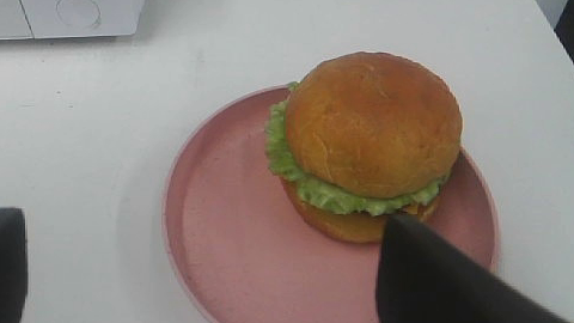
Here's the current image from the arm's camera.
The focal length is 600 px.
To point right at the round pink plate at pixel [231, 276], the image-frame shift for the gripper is down.
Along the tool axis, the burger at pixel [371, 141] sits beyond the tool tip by 0.199 m.
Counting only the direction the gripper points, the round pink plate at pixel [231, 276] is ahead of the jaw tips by 0.209 m.
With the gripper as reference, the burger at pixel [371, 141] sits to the right.
